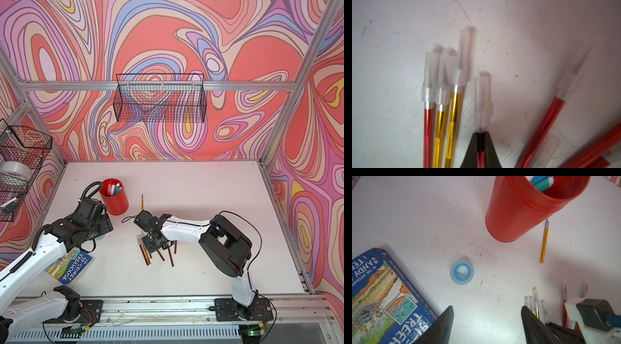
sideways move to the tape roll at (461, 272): 5.8 cm left
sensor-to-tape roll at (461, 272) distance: 21.5 cm
